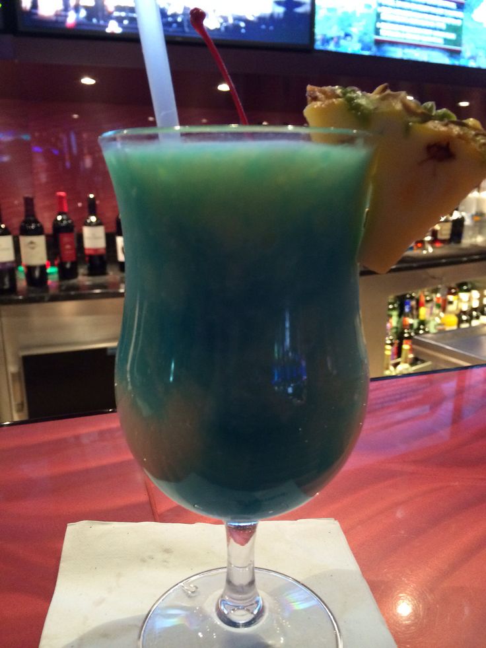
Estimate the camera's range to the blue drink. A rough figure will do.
27 cm.
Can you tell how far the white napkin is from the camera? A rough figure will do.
33 cm.
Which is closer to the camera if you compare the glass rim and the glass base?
The glass rim.
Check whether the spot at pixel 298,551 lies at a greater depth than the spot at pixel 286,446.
Yep.
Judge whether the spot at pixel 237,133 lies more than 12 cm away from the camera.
Yep.
